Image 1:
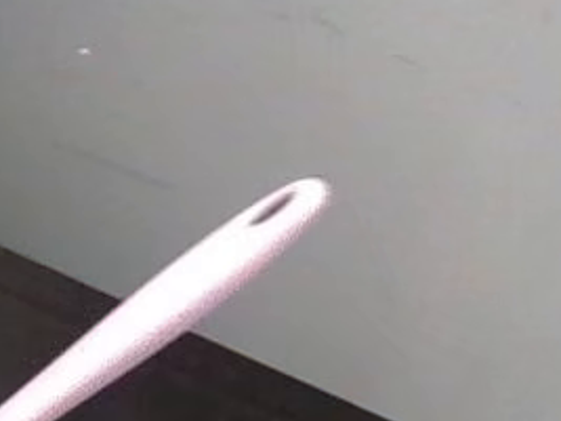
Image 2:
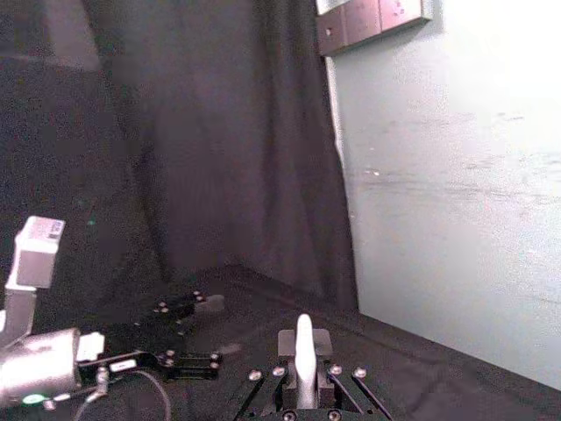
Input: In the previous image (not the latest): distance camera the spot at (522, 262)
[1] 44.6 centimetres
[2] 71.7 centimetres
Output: 2
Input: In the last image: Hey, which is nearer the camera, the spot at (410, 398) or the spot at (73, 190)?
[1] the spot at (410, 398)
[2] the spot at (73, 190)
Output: 1
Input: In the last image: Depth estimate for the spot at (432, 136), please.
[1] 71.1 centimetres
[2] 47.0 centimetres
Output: 1
